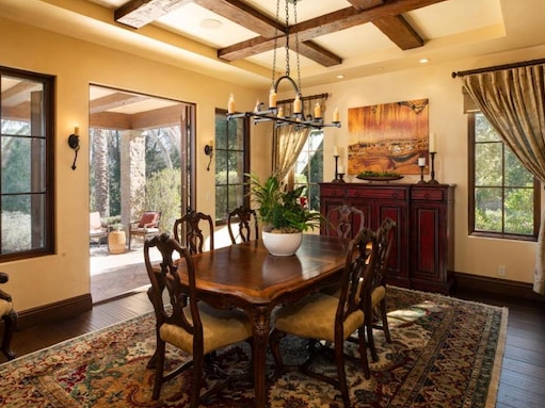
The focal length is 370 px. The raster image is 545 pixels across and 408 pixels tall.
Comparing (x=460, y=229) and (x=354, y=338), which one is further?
(x=460, y=229)

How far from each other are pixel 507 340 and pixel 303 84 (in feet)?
13.4

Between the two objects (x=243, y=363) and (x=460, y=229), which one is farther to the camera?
(x=460, y=229)

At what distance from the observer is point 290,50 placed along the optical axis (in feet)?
14.5

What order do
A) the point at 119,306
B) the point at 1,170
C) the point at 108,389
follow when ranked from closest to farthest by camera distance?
the point at 108,389 → the point at 1,170 → the point at 119,306

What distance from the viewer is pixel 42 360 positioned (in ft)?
8.85

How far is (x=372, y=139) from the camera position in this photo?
5.07 meters

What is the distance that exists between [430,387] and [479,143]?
126 inches

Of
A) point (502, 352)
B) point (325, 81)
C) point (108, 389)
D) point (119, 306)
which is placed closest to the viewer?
point (108, 389)

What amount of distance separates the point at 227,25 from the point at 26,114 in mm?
2099

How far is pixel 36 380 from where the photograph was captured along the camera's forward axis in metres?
2.42

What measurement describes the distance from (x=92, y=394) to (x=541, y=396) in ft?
8.94

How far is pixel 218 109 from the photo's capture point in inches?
207

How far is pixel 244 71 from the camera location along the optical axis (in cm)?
495

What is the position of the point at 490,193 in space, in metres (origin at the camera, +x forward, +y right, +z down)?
(4.44, 2.57, -0.13)

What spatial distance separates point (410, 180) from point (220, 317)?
3.44 metres

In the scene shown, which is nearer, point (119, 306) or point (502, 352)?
point (502, 352)

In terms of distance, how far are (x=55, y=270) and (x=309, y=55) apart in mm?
3625

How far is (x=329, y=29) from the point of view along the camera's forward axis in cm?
367

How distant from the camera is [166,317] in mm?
2220

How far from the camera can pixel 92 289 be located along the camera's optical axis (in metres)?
4.65

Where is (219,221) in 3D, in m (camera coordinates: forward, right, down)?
(5.35, -0.76, 0.24)

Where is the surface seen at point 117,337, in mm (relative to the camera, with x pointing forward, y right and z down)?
(3108, -1295, 1116)
